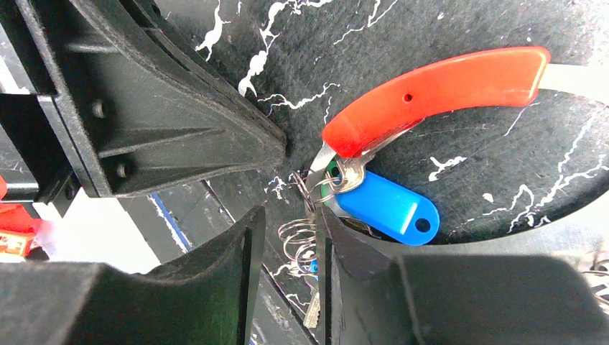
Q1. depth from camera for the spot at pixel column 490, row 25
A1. about 10 cm

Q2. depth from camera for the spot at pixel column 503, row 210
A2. about 11 cm

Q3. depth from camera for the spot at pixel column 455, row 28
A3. about 11 cm

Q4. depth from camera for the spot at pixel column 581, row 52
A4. about 9 cm

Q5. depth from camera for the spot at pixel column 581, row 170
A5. about 10 cm

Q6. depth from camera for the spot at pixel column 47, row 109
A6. about 10 cm

